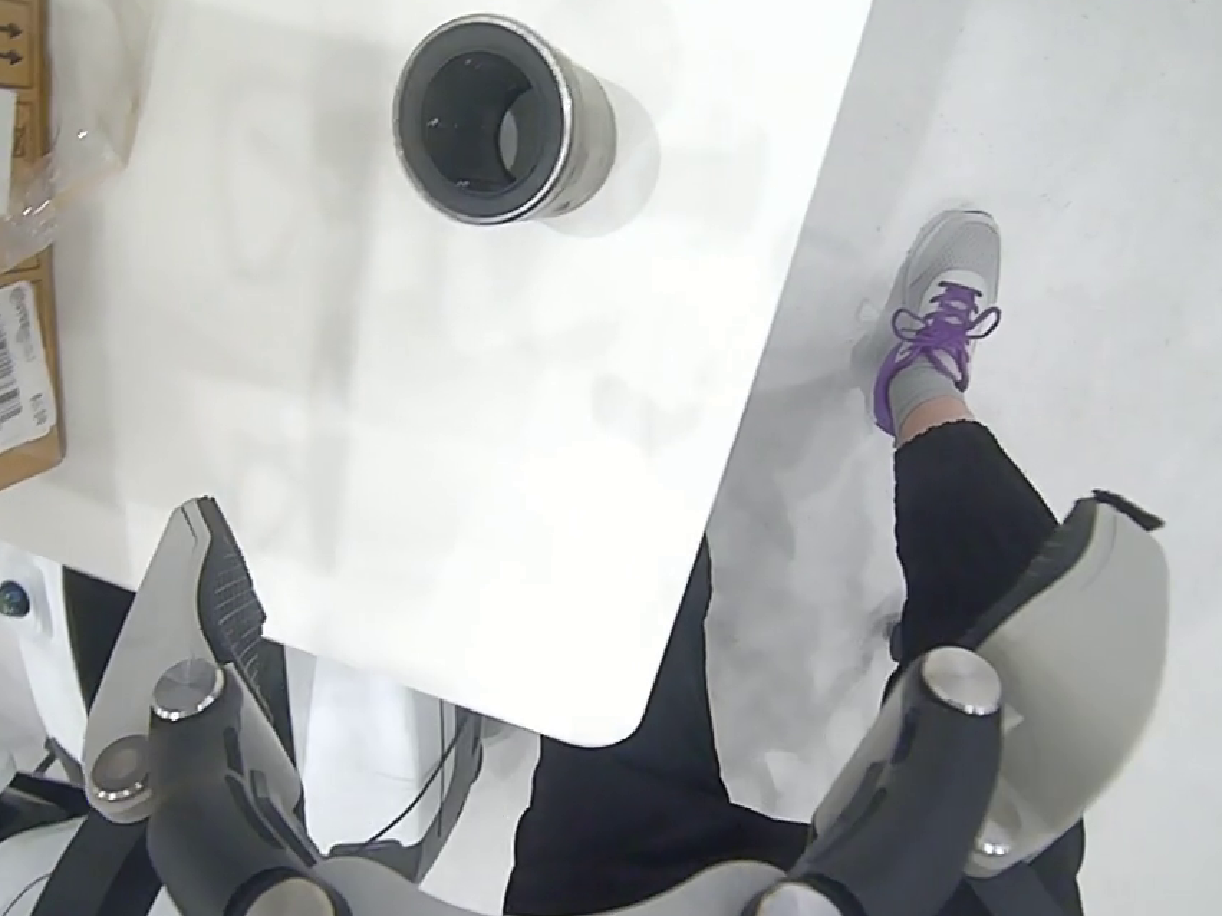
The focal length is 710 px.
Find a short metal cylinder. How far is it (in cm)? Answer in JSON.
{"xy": [504, 131], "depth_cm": 23.9}
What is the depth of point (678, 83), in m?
0.234
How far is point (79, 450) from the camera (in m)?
0.336
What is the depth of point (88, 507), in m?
0.347
